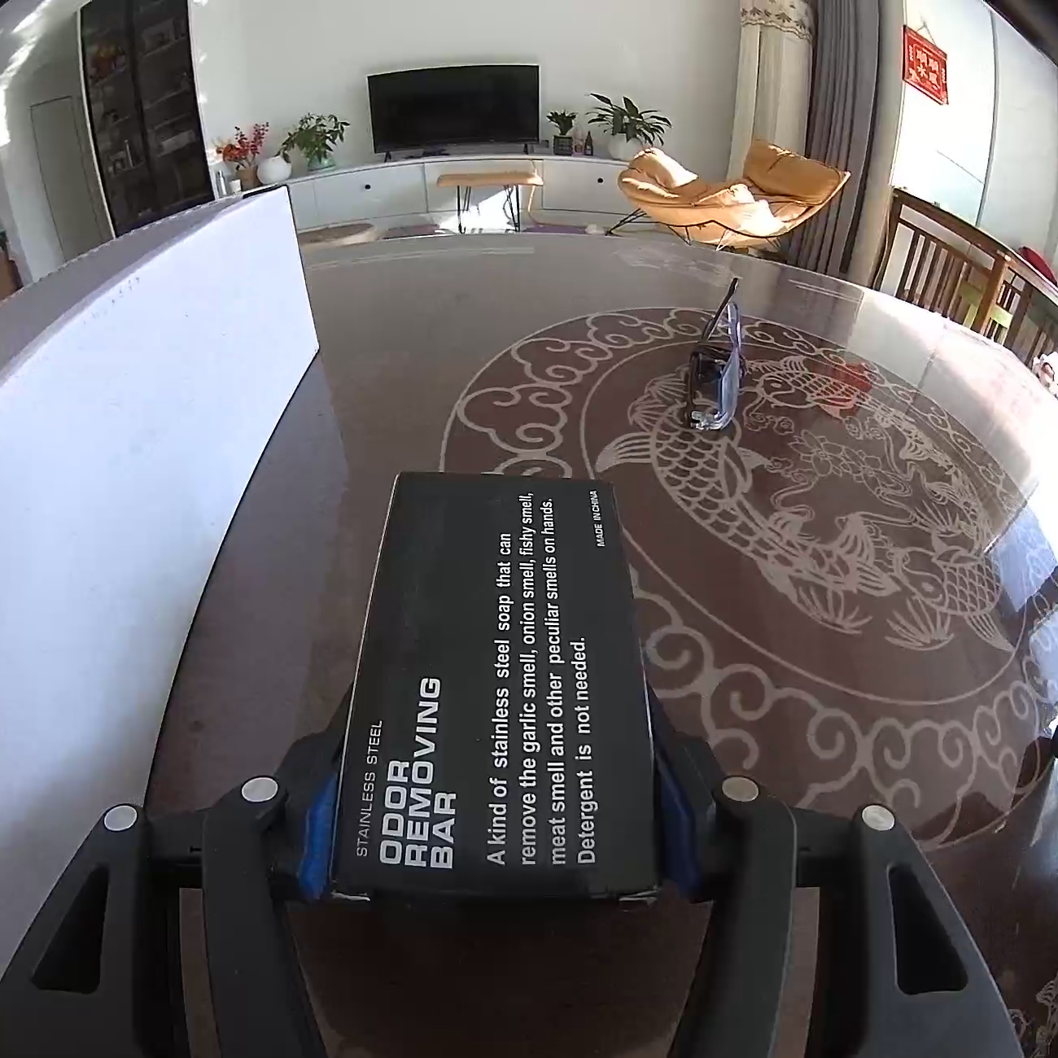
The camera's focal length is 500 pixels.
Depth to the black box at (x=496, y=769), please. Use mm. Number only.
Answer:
84
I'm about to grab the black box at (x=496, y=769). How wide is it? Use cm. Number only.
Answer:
5.7
